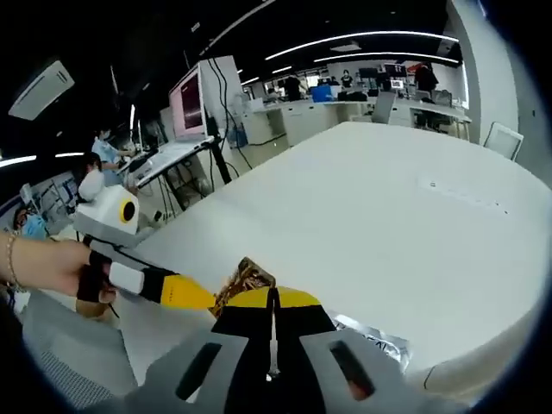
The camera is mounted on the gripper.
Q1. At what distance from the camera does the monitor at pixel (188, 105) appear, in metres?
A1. 0.49 m

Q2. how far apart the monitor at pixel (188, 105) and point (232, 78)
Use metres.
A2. 4.20 m

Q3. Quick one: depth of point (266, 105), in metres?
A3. 3.34 m

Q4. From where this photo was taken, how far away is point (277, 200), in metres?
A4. 0.38 m

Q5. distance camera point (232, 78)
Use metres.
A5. 3.55 m

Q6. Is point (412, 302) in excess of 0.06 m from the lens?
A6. yep

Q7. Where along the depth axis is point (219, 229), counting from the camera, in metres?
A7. 0.34 m

